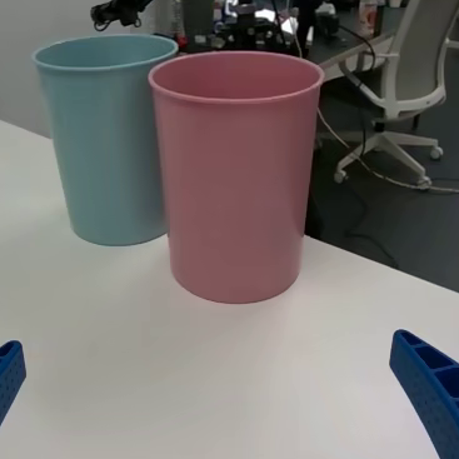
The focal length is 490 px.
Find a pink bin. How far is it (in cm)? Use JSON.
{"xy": [235, 176], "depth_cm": 43.1}
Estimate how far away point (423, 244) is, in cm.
204.2
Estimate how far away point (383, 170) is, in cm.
262.2
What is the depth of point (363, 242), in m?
2.069
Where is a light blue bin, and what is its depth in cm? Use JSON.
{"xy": [103, 139], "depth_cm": 53.1}
